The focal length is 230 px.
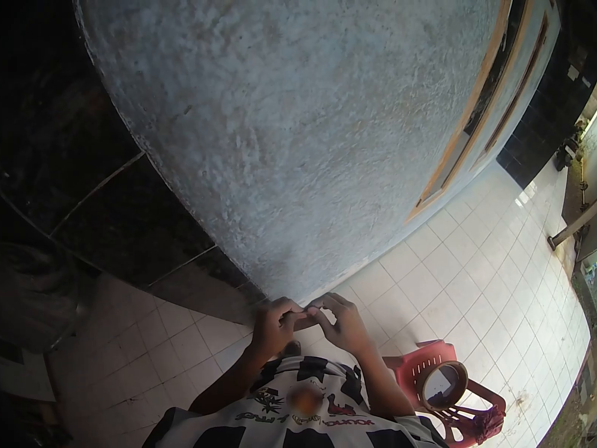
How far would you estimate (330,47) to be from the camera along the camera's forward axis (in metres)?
0.229

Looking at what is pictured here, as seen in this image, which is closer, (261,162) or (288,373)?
(261,162)

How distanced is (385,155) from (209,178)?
16.71 inches

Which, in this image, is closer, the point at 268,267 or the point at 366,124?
the point at 366,124

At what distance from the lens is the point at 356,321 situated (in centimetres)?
39.2

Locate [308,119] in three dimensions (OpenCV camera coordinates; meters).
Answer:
(0.014, -0.156, 0.318)

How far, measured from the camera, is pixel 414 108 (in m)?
0.432

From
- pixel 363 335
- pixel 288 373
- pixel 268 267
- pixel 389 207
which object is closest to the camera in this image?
pixel 363 335

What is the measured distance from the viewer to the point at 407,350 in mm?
1334

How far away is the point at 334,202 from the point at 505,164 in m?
3.323

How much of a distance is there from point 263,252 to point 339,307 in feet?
0.797

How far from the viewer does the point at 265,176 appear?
0.367 m

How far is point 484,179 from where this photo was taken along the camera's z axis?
2104 mm

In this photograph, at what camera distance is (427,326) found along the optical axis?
1409 millimetres

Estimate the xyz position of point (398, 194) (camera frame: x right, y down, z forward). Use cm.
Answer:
(37.7, -11.2, 80.9)

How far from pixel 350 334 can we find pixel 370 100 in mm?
425

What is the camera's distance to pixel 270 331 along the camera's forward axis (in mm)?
393

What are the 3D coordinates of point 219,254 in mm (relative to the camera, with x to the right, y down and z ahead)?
(-165, 61, 454)

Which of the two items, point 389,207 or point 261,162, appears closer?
point 261,162

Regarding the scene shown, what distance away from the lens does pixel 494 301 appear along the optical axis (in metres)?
1.403

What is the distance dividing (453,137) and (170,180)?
92.0 centimetres

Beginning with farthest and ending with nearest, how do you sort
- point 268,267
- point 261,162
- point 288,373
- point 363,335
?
point 268,267 > point 288,373 > point 363,335 > point 261,162

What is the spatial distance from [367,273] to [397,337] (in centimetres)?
54.5
